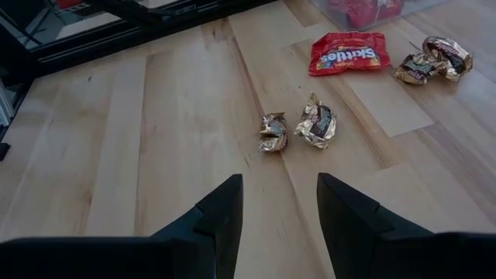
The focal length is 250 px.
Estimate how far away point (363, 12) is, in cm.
30.9
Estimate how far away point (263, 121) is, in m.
0.229
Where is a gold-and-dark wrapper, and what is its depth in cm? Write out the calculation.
Location: (315, 128)
Endpoints: (302, 114), (335, 129)
Span in pixels = sqrt((335 - 302)**2 + (129 - 114)**2) = 36 px
True span ~ 3.1 cm
Depth = focal length * true span / span in pixels = 250 * 3.1 / 36 = 21.5 cm
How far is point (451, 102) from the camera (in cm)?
22.4
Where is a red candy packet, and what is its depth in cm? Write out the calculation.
Location: (353, 50)
Endpoints: (311, 55), (385, 47)
Span in pixels = sqrt((385 - 311)**2 + (55 - 47)**2) = 74 px
True span ~ 8.0 cm
Depth = focal length * true span / span in pixels = 250 * 8.0 / 74 = 27.0 cm
